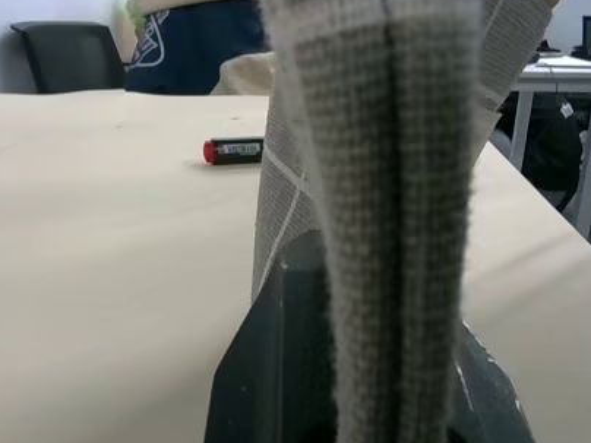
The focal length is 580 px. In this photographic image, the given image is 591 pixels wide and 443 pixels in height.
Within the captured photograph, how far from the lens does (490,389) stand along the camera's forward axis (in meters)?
0.068

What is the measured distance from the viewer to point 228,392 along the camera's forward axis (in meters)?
0.067

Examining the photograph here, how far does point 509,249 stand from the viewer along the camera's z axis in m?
0.309

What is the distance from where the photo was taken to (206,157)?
444 mm

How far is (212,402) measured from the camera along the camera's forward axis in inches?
2.61

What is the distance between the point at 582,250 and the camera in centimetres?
31.0

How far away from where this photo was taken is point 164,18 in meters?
1.111

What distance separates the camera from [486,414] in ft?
0.214
